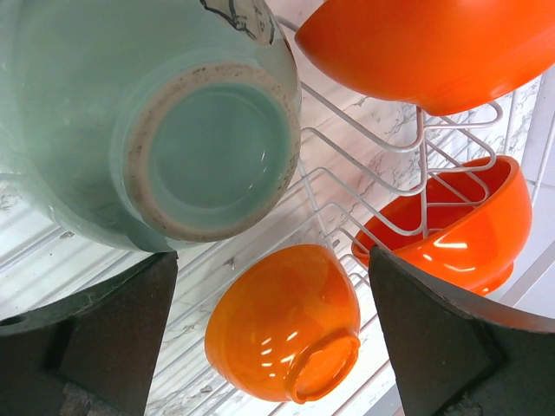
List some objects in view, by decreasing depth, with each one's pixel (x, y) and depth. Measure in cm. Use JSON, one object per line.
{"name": "white wire dish rack", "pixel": [335, 189], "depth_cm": 26.2}
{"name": "orange bowl", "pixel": [287, 329], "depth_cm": 19.5}
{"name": "orange bowl", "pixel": [474, 250], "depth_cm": 17.6}
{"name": "orange bowl", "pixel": [440, 57], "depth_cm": 10.4}
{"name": "light green ceramic bowl", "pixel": [145, 125], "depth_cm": 7.8}

